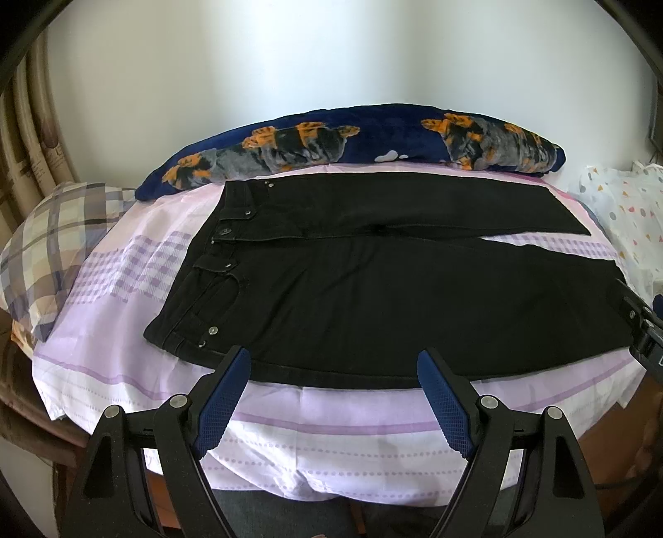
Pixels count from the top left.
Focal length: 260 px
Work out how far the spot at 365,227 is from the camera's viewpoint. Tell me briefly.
It's roughly 33.1 centimeters from the lens.
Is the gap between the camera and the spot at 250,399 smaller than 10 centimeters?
Nope.
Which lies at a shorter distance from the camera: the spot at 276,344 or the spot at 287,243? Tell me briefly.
The spot at 276,344.
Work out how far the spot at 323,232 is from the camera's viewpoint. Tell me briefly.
About 32.5 centimeters.
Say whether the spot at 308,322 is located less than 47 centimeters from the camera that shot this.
Yep.
